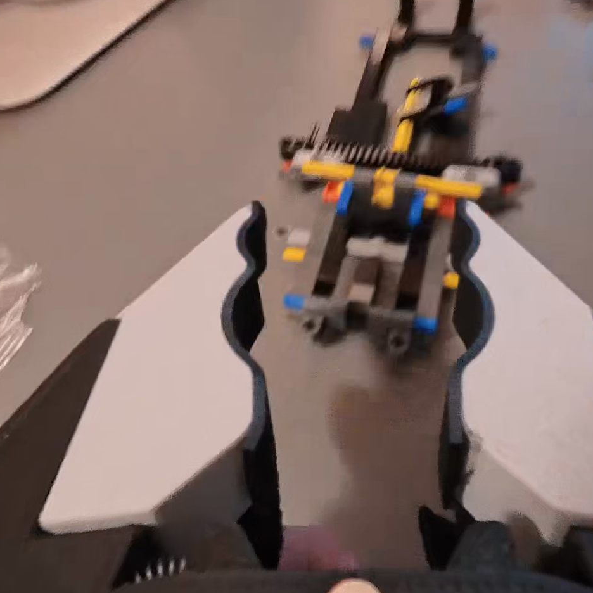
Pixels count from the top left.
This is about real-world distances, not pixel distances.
Prompt: Could you work out the distance between the spot at (196, 319) and the spot at (137, 386)? Reply in plain English.
Response: Just about 17 millimeters.

Prompt: How far into the scene is the spot at (196, 319), counting from the camera? Reply in plain English.
Response: The depth is 95 millimeters.

Prompt: Give me the direct distance from the spot at (310, 209) to the spot at (534, 144). Reply in plain English.
Response: Somewhere around 108 millimeters.

Prompt: What distance is the spot at (310, 209) from the camera at? Reply in plain English.
Response: That's 224 millimeters.

Prompt: Guess how far the spot at (137, 386) is from the lens. Reply in plain English.
Response: Roughly 83 millimeters from the viewpoint.

Prompt: Estimate the camera's range to the spot at (534, 144). Reply in plain English.
Response: 218 millimeters from the camera.

Prompt: In terms of distance to the camera, which is greater: the spot at (552, 279) or the spot at (410, 320)? Reply in plain English.
Response: The spot at (410, 320) is deeper.

